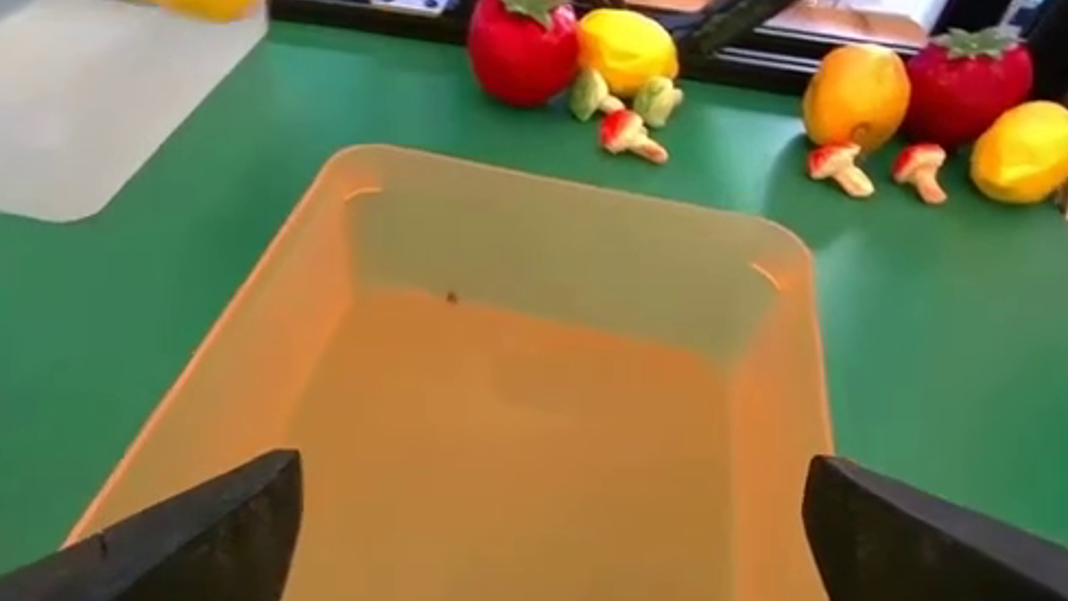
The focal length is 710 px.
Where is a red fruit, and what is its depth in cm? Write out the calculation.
Location: (525, 36)
Opposite edges: (468, 44), (577, 44)
Size in the image = 577 - 468 = 109 px
Actual size ~ 6.6 cm
Depth = focal length * actual size / size in the image = 710 * 6.6 / 109 = 43.0 cm
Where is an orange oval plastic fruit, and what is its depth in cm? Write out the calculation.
Location: (859, 86)
Opposite edges: (852, 141), (861, 43)
Size in the image = sqrt((861 - 852)**2 + (141 - 43)**2) = 98 px
Actual size ~ 6.1 cm
Depth = focal length * actual size / size in the image = 710 * 6.1 / 98 = 44.2 cm
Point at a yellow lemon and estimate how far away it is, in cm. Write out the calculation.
Location: (1029, 151)
Opposite edges: (996, 121), (1061, 186)
Size in the image = sqrt((1061 - 996)**2 + (186 - 121)**2) = 92 px
Actual size ~ 5.2 cm
Depth = focal length * actual size / size in the image = 710 * 5.2 / 92 = 40.1 cm
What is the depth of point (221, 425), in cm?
22.7
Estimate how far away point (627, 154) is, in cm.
42.0
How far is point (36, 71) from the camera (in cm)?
43.1
